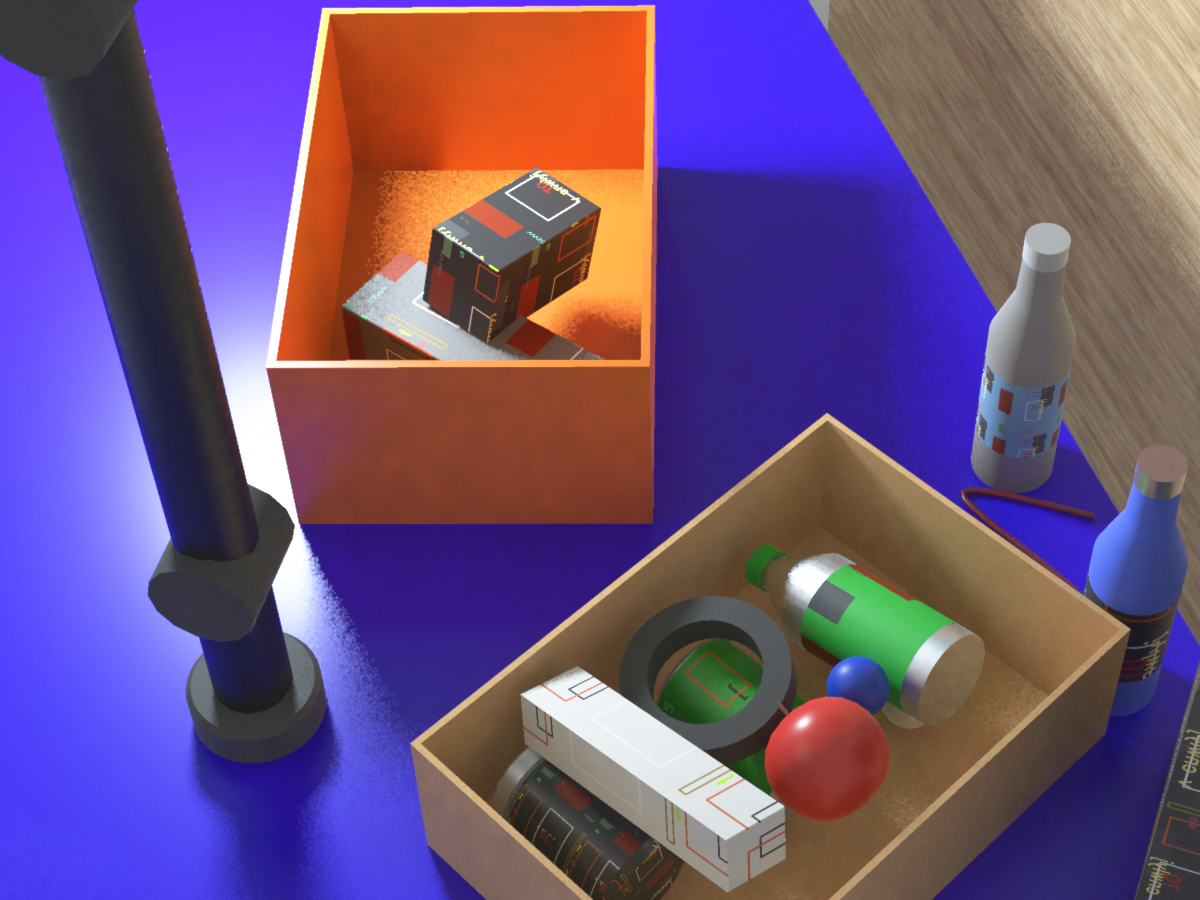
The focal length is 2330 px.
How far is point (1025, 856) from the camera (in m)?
1.510
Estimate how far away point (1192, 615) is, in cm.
246.0
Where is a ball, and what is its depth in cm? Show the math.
Location: (860, 683)
Opposite edges: (832, 670), (888, 694)
Span in pixels = √((888 - 832)² + (694 - 670)²) = 61 px
Physical span ≈ 3.8 cm
Depth = focal length × physical span / span in pixels = 2330 × 3.8 / 61 = 145.1 cm
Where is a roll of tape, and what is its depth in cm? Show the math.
Location: (714, 624)
Opposite edges: (646, 622), (785, 716)
Span in pixels = √((785 - 646)² + (716 - 622)²) = 168 px
Physical span ≈ 11.4 cm
Depth = focal length × physical span / span in pixels = 2330 × 11.4 / 168 = 158.1 cm
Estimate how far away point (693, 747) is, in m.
1.409
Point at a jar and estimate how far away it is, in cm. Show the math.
Location: (582, 833)
Opposite edges: (558, 868), (605, 804)
Span in pixels = √((605 - 558)² + (868 - 804)²) = 79 px
Physical span ≈ 4.9 cm
Depth = focal length × physical span / span in pixels = 2330 × 4.9 / 79 = 144.5 cm
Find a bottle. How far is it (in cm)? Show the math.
Location: (1026, 370)
Opposite edges: (986, 350), (1070, 365)
Span in pixels = √((1070 - 986)² + (365 - 350)²) = 85 px
Physical span ≈ 5.8 cm
Depth = focal length × physical span / span in pixels = 2330 × 5.8 / 85 = 159.0 cm
